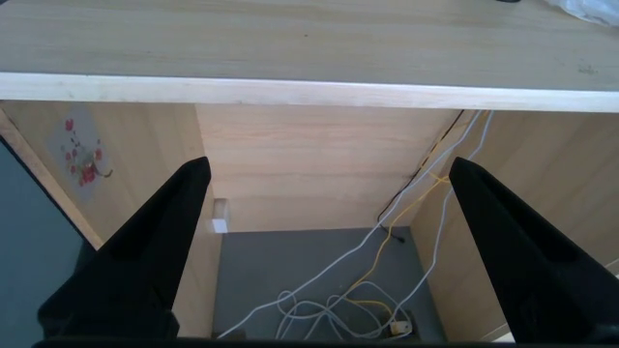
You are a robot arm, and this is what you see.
Tell me whether pixel 307,243 is closer to the camera than the counter at 289,39.
a: No
b: Yes
Answer: a
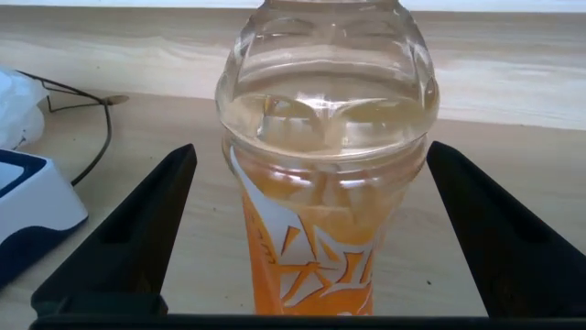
Tell me whether pixel 189,115 is closer to the camera than pixel 244,242.
a: No
b: Yes
Answer: a
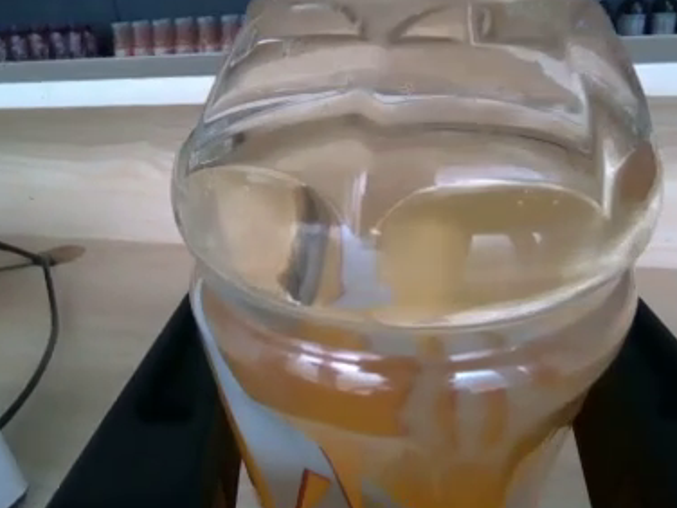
Tell me whether pixel 44,303 is closer to the camera than pixel 13,231.
a: Yes
b: No
Answer: a
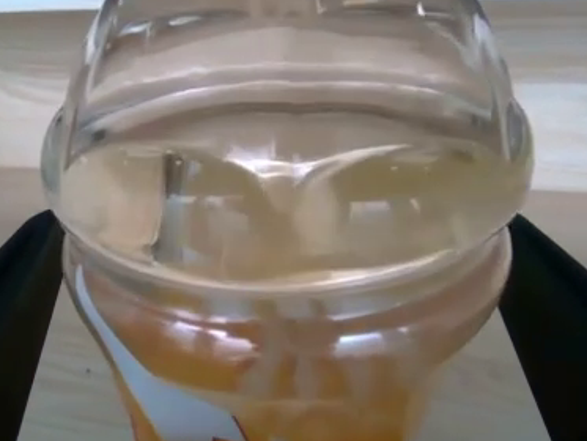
Tell me whether pixel 8,55 is closer to the camera than pixel 60,0.
a: Yes
b: No
Answer: b
